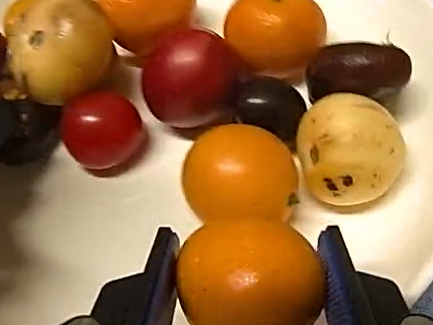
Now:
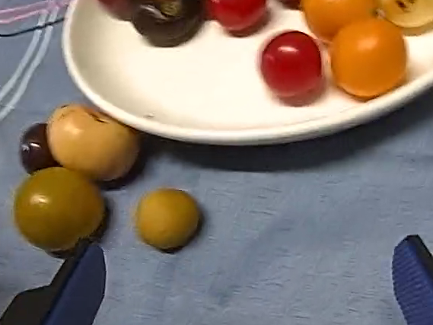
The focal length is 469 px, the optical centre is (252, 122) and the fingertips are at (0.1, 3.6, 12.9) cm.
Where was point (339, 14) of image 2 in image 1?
[230, 199]
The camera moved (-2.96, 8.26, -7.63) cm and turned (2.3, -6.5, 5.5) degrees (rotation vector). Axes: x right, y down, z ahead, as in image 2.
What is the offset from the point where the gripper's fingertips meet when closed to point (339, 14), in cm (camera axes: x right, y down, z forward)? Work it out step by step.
Match in image 1: (230, 199)
Lens distortion: small
Without the rotation = (230, 199) rotated by (-2.3, 6.5, -5.5) degrees = (292, 218)
Shift in y = 218 - 14 = 204 px
Pixels from centre = 218 - 122 = 96 px
Depth = (focal length · move down - pixels from centre · move ahead) / shift = (469 · 8.26 - 96 · (-7.63)) / 204 = (3873.94 - (-732.48)) / 204 = 4606.42 / 204 = 22.6 cm
Right of the camera ≈ 4.3 cm
Down from the camera ≈ -5.3 cm
Offset = (right, down, depth) - fingertips = (4.3, -5.3, 22.6) - (0.1, 3.6, 12.9) = (4.2, -8.9, 9.7) cm
Between the fingers? no
